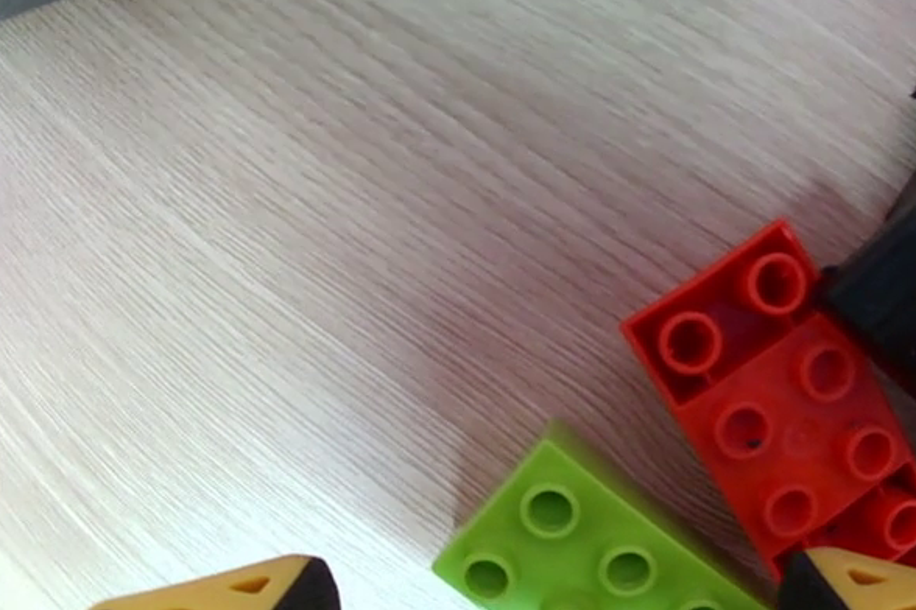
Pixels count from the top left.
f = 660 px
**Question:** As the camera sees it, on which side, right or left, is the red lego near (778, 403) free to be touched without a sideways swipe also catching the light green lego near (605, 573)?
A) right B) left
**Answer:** A)

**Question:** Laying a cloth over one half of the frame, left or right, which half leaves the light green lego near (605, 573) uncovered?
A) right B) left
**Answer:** B)

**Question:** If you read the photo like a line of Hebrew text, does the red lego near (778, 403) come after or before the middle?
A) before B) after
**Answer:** A)

